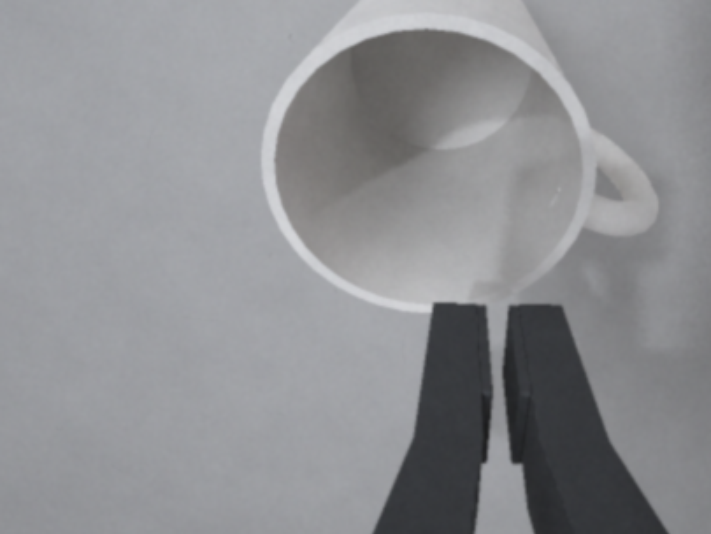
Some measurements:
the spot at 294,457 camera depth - 38.2 cm
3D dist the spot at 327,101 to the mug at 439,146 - 6.7 cm
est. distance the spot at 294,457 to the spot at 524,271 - 28.8 cm
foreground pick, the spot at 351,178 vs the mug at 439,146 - the spot at 351,178
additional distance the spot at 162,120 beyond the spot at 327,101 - 7.0 cm
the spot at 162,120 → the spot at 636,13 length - 20.3 cm
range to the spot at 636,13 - 18.1 cm
